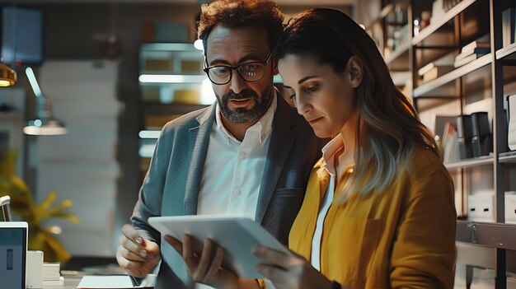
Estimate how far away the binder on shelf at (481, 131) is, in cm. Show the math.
Endpoints: (480, 111), (483, 156)
Physical span ≈ 26.8 cm
Span in the image = sqrt((483 - 480)^2 + (156 - 111)^2) = 45 px
Focal length ≈ 730 px
Distance = focal length * physical span / span in the image = 730 * 26.8 / 45 = 434.8 cm
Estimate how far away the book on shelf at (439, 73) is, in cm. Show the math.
Endpoints: (422, 80), (452, 66)
Physical span ≈ 23.7 cm
Span in the image = sqrt((452 - 422)^2 + (80 - 66)^2) = 33 px
Distance = focal length * physical span / span in the image = 730 * 23.7 / 33 = 524.3 cm
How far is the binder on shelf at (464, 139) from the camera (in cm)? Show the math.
Endpoints: (463, 114), (465, 159)
Physical span ≈ 27.9 cm
Span in the image = sqrt((465 - 463)^2 + (159 - 114)^2) = 45 px
Distance = focal length * physical span / span in the image = 730 * 27.9 / 45 = 452.6 cm
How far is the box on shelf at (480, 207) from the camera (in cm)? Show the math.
Endpoints: (481, 190), (481, 221)
Physical span ≈ 19.1 cm
Span in the image = 221 - 190 = 31 px
Distance = focal length * physical span / span in the image = 730 * 19.1 / 31 = 449.8 cm
